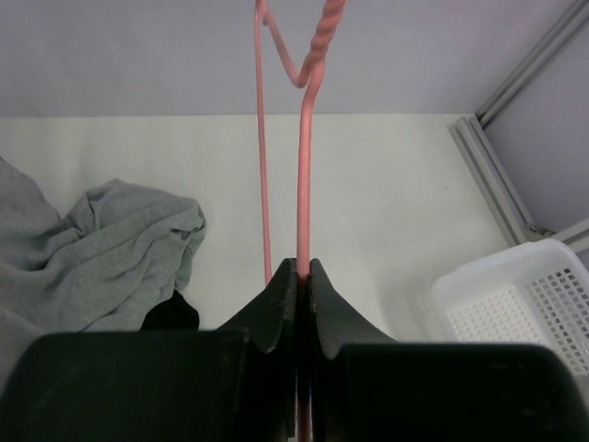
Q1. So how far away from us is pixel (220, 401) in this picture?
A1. 3.3 centimetres

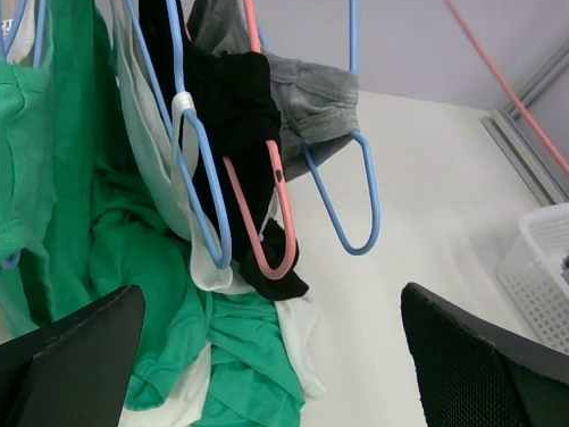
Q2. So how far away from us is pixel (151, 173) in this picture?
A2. 31.6 centimetres

